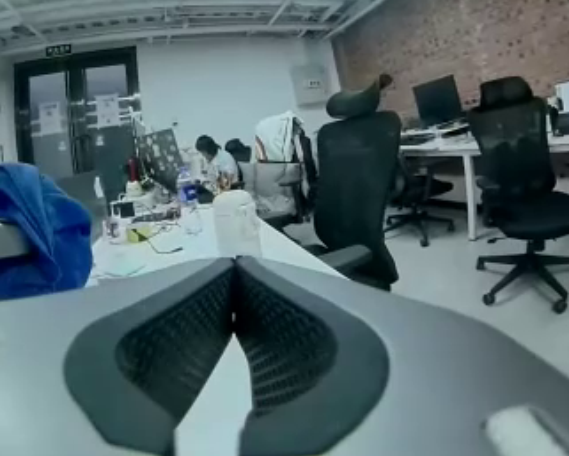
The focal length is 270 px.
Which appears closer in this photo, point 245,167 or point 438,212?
point 245,167

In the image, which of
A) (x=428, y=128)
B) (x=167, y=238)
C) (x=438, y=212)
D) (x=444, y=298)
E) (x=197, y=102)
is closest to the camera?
(x=167, y=238)

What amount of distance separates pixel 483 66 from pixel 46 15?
442.1cm

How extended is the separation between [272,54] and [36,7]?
3.142m

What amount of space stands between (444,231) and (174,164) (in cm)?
231.8

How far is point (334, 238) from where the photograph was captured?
1211 millimetres

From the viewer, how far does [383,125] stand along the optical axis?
873 mm

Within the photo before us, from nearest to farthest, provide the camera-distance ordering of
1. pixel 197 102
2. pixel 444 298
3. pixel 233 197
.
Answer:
1. pixel 233 197
2. pixel 444 298
3. pixel 197 102

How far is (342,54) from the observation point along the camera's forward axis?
11.267 feet

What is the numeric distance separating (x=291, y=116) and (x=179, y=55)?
2.228 metres

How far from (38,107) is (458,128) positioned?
501.1 cm

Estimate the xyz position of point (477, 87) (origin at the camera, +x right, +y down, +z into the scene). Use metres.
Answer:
(1.871, -1.129, 2.074)

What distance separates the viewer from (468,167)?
185.4 centimetres

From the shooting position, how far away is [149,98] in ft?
9.768

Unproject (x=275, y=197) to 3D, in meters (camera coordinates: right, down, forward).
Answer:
(-0.065, -0.224, 2.078)

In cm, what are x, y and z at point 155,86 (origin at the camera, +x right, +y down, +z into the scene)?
(-172.3, -181.1, 294.8)

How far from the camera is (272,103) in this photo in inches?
140.53

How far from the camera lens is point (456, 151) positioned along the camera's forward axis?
188.3 cm

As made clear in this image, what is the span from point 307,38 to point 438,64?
7.068 ft

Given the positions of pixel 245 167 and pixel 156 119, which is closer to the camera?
pixel 245 167

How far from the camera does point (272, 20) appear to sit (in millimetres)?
2797

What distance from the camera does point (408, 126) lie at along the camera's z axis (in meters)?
2.835
